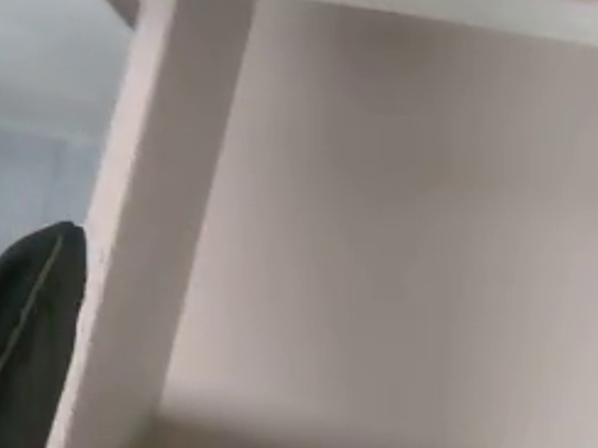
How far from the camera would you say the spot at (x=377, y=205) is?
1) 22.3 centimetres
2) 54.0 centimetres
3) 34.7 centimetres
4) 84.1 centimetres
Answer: 2
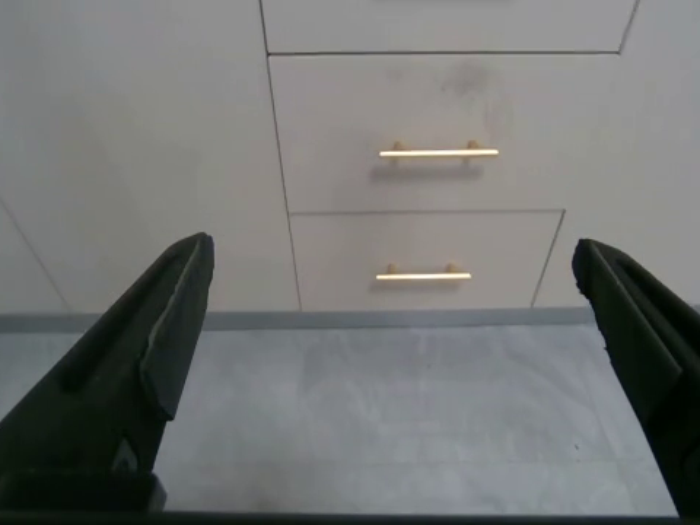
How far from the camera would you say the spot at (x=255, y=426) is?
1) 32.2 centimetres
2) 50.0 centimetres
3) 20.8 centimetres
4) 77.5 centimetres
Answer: 4
